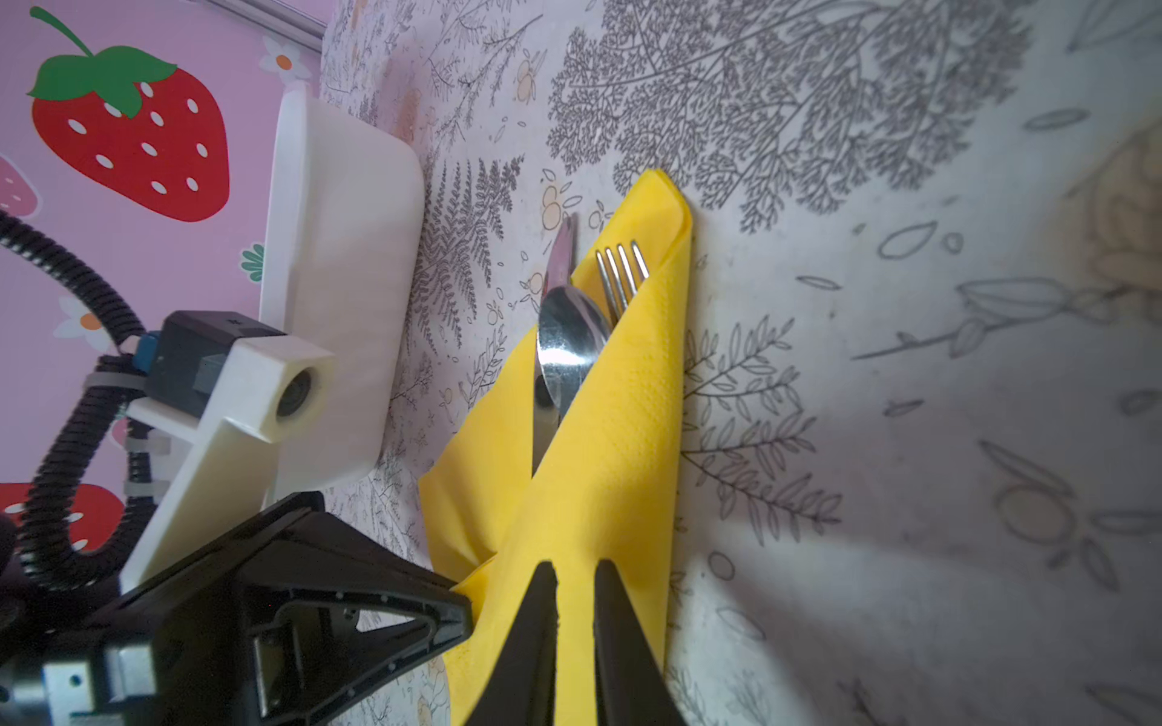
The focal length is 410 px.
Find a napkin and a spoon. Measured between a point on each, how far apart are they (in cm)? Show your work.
Napkin: pixel (587, 512), depth ≈ 11.3 cm
Spoon: pixel (578, 349), depth ≈ 10.8 cm
Difference in the image plane ≈ 4.2 cm
Depth difference = 11.3 − 10.8 = 0.5 cm
Distance = √(difference in the image plane² + depth difference²) = √(4.2² + 0.5²) = 4.2 cm
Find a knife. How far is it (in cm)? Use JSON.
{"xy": [558, 268], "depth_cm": 14.4}
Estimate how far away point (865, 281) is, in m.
0.078
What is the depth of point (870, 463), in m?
0.076
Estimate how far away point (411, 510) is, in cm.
24.7
